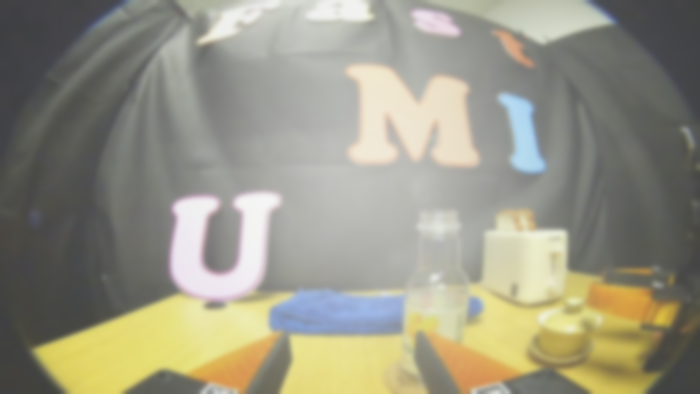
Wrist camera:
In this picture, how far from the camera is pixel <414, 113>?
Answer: Close to 22.7 in.
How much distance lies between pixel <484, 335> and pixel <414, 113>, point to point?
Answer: roughly 22.0 in
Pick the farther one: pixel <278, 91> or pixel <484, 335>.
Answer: I think pixel <278, 91>.
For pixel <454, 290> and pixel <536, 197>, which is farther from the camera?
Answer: My answer is pixel <536, 197>.
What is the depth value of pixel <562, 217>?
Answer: Approximately 20.8 in.
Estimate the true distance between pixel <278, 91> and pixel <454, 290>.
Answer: Around 25.1 in, point to point.
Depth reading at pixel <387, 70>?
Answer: Roughly 23.7 in.
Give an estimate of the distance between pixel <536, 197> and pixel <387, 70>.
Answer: It comes to 22.7 in.
